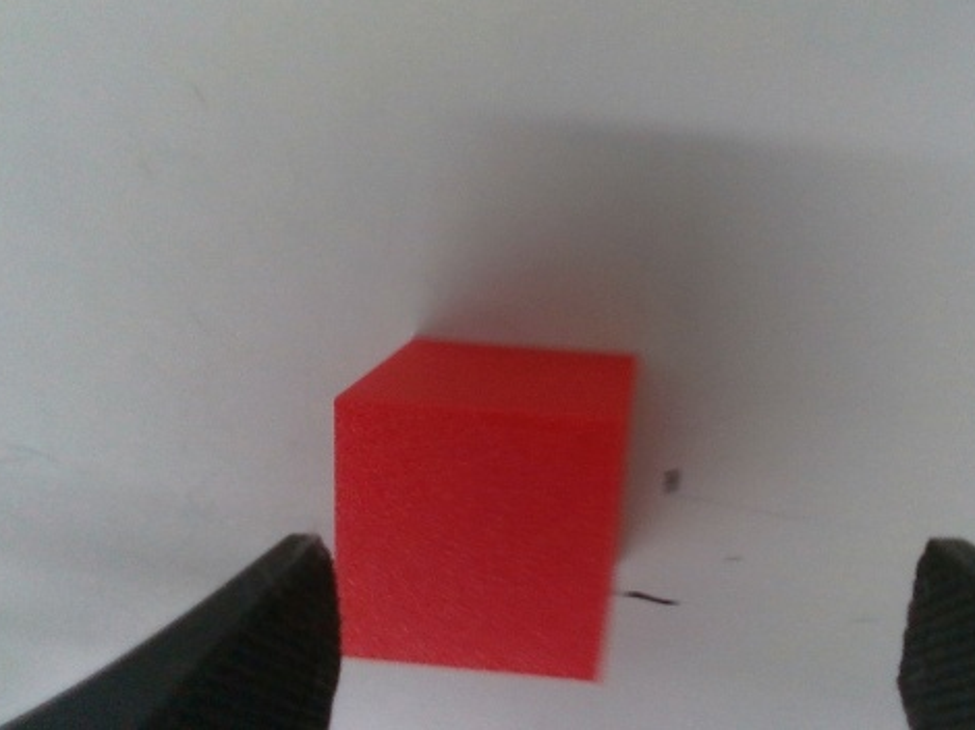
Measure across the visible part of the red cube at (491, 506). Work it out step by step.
True size: about 4.7 cm
Edge pixels: (335, 492), (620, 518)
Size in the image = sqrt((620 - 335)^2 + (518 - 492)^2) = 286 px
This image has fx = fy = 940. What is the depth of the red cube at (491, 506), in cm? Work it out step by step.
Depth = focal length * true size / size in the image = 940 * 4.7 / 286 = 15.4 cm
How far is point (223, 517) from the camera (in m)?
0.212
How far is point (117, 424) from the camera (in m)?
0.209
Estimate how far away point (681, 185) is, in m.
0.184
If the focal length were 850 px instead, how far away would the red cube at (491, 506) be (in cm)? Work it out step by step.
Depth = focal length * true size / size in the image = 850 * 4.7 / 286 = 14.0 cm
